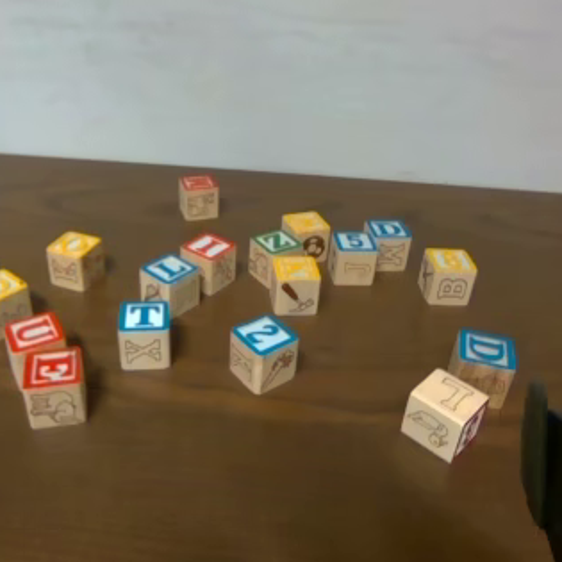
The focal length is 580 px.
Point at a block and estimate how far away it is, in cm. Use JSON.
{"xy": [445, 402], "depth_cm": 29.8}
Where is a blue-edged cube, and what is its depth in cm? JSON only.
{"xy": [145, 316], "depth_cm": 34.8}
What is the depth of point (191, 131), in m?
0.608
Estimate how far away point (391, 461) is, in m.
0.301
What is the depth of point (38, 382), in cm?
30.1
